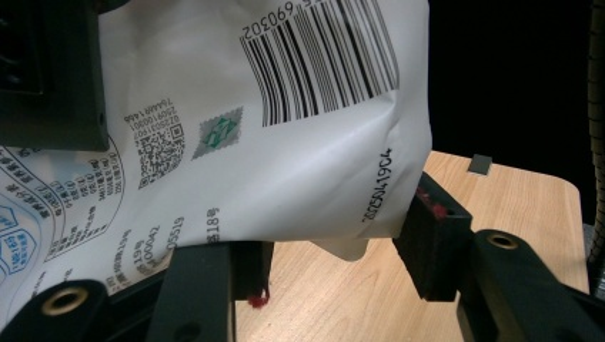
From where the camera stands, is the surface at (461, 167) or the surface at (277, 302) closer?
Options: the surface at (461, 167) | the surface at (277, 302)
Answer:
the surface at (277, 302)
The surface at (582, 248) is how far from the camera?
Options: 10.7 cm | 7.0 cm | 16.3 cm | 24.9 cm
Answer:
24.9 cm
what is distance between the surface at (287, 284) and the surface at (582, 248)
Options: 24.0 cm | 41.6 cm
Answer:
24.0 cm
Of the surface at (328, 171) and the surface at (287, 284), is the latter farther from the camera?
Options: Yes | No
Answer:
Yes
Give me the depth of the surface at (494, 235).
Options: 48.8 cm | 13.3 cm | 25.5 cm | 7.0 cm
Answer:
7.0 cm
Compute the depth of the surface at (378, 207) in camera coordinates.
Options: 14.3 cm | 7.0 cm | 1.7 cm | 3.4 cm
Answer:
7.0 cm
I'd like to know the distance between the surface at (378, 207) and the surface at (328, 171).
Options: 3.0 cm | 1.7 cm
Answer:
1.7 cm
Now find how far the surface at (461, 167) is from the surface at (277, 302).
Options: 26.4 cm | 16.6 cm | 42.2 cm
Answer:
26.4 cm
